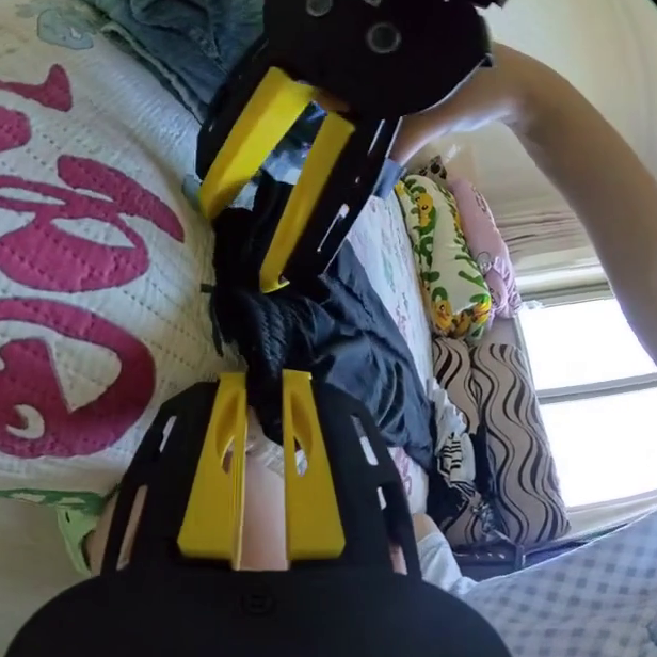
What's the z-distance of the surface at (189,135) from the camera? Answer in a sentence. The range from the camera to the surface at (189,135) is 8.5 inches.
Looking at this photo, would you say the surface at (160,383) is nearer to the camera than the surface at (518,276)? yep
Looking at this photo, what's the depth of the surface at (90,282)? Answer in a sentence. From the lens, the surface at (90,282) is about 4.3 inches away.
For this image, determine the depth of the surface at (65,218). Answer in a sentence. The surface at (65,218) appears at a camera distance of 3.8 inches.
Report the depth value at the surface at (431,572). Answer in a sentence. The surface at (431,572) appears at a camera distance of 21.9 inches.
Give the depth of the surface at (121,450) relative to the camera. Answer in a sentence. The image puts the surface at (121,450) at a depth of 5.1 inches.
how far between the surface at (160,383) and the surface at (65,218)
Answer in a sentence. The surface at (160,383) and the surface at (65,218) sit about 3.9 inches from each other.
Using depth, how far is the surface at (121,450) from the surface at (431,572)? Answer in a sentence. The 3D distance between the surface at (121,450) and the surface at (431,572) comes to 30.2 inches.
